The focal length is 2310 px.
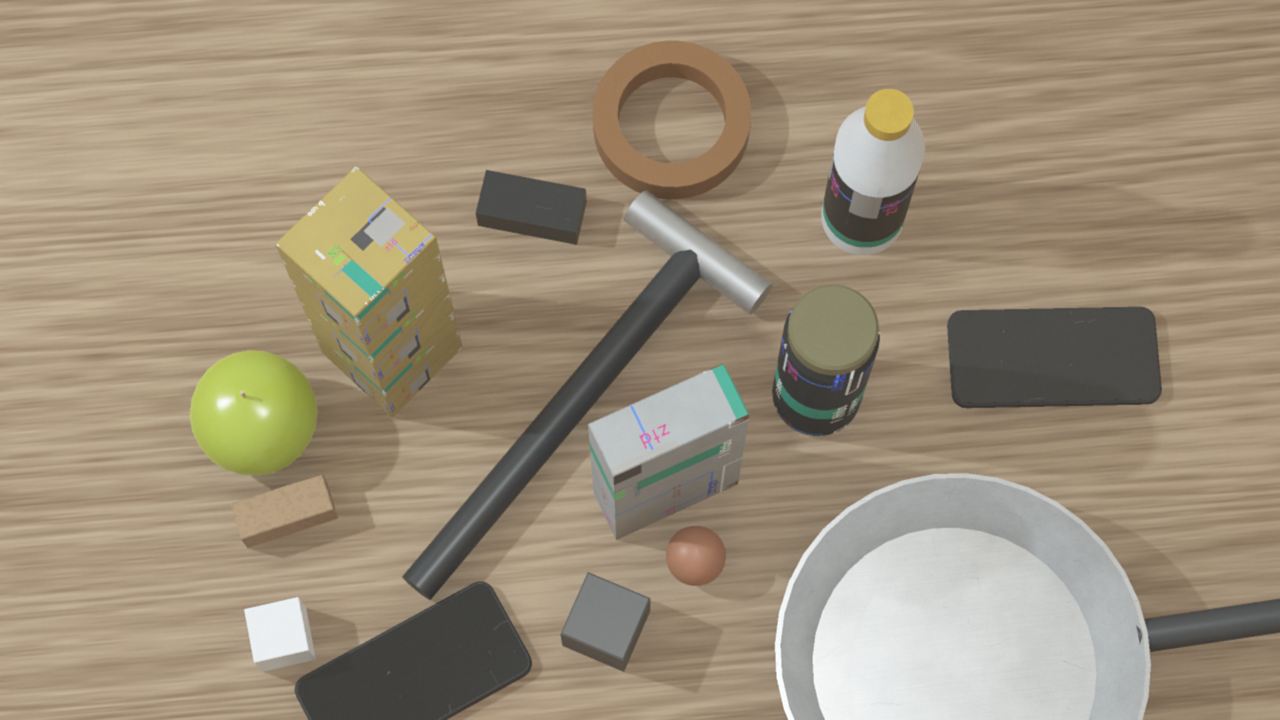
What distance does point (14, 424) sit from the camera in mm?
1567

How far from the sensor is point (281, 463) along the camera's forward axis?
4.970 feet

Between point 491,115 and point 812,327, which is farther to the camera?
point 491,115

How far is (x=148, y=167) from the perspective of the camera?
162.4 cm

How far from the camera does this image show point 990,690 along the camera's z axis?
1.51 metres

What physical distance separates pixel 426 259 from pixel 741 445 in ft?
0.77

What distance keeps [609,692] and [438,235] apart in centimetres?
34.2

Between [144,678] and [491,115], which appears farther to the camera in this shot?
[491,115]

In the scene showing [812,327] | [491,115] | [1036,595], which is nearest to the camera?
[812,327]

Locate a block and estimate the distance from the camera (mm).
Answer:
[280, 634], 1488 mm

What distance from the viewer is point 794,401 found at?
1505 millimetres

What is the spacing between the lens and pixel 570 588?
5.031 feet

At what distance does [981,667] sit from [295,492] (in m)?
0.47

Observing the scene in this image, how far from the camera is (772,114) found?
1.64 metres

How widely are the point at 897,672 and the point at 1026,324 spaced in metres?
0.26

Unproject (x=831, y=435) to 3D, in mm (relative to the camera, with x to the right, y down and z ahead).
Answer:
(130, 51, 1565)

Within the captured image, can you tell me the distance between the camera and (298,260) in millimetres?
1371

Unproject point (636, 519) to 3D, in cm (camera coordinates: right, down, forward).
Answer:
(-0.2, 10.5, 151.3)
